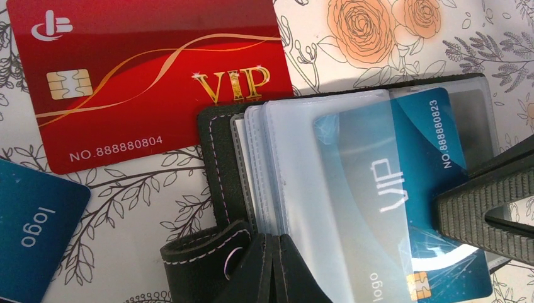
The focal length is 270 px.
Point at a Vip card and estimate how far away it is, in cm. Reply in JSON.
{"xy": [138, 61], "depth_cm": 9.0}
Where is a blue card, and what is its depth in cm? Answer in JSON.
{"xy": [43, 200], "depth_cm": 7.9}
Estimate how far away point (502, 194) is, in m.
0.095
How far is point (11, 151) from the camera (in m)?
0.077
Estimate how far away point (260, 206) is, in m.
0.095
